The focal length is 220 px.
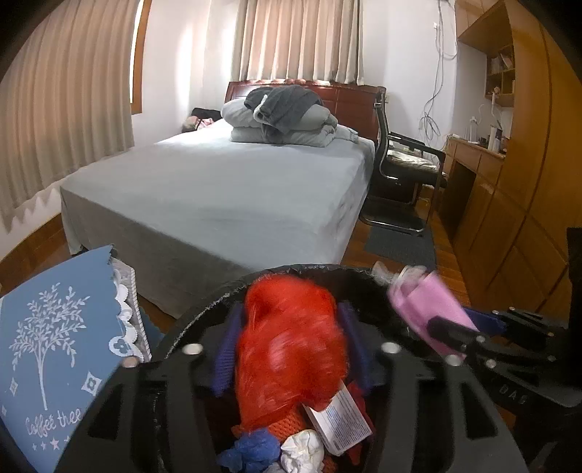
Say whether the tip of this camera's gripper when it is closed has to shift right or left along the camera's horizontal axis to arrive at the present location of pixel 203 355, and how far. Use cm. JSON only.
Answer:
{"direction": "left", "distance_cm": 3.3}

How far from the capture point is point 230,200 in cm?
55.2

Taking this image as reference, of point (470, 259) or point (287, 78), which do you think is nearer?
point (470, 259)

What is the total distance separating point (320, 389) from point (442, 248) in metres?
1.586

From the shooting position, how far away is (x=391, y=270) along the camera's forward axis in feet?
3.505

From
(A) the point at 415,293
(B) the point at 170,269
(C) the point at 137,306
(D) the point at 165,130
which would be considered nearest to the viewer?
(A) the point at 415,293

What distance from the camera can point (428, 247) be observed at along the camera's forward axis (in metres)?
1.273

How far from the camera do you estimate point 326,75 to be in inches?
65.29

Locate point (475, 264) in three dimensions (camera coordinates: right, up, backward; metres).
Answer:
(1.040, -0.091, -0.937)

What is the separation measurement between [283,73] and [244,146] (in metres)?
1.404

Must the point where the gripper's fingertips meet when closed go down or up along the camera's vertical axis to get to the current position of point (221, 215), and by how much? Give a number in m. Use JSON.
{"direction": "up", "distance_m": 0.110}

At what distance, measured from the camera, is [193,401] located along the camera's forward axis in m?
0.050

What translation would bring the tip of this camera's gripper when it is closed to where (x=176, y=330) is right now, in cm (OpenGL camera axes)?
(-11.1, -4.5, -5.7)

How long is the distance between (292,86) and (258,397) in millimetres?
1500

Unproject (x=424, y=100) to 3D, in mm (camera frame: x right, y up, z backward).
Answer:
(1284, 1423, -1503)

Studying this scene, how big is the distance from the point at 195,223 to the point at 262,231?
0.167 meters

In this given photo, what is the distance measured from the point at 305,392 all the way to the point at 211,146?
1387 mm

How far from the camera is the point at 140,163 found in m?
0.932

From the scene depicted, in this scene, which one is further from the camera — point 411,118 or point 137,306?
point 411,118

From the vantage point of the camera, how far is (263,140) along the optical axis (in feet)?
4.266

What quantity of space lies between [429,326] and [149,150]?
167.0 centimetres

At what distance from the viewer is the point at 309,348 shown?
9.1cm

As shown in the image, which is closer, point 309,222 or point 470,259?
point 309,222

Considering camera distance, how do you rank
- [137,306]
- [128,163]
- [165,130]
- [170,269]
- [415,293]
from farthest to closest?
[165,130], [128,163], [170,269], [137,306], [415,293]

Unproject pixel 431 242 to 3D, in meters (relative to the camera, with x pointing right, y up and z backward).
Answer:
(0.981, 0.037, -1.330)

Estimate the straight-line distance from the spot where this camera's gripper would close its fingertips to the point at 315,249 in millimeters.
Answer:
343

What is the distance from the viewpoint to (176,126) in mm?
2170
